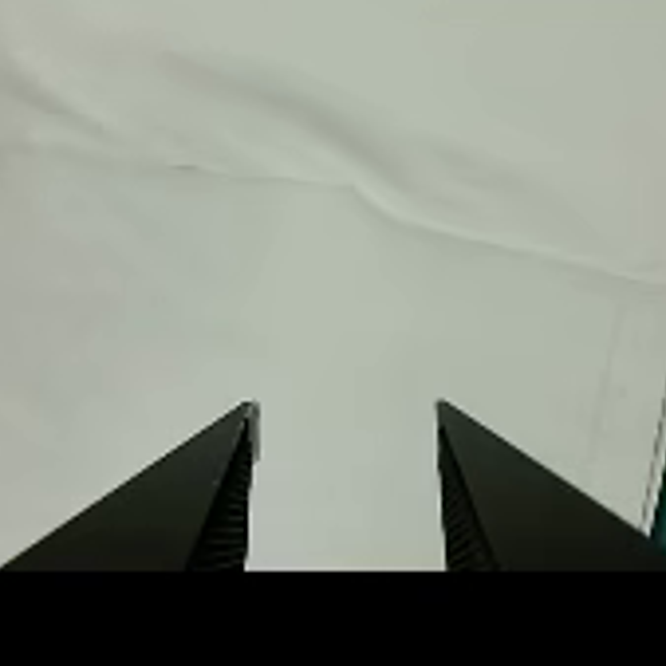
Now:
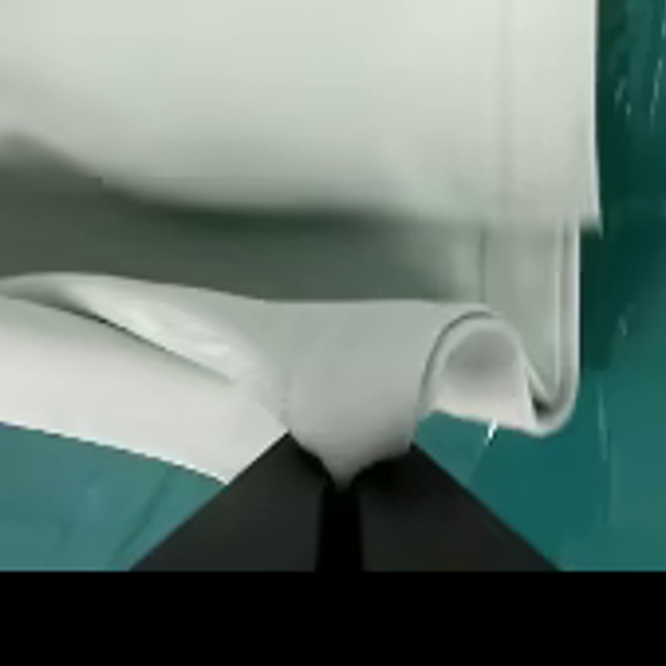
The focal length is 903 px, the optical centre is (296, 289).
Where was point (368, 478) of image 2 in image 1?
on the gripper
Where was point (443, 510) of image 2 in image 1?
on the gripper
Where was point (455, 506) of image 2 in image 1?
on the gripper
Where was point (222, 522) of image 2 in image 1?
on the gripper
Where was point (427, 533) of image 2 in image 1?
on the gripper
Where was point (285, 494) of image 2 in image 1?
on the gripper
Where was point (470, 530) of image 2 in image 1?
on the gripper
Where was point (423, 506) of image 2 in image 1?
on the gripper
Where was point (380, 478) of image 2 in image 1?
on the gripper
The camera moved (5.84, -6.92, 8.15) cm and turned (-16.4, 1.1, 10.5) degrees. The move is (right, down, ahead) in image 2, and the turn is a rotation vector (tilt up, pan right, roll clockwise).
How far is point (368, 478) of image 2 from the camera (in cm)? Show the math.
In image 1: it moves with the camera, so can't triangulate
Estimated depth ~ 13.2 cm
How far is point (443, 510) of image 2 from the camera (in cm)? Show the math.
In image 1: it moves with the camera, so can't triangulate
Estimated depth ~ 11.9 cm
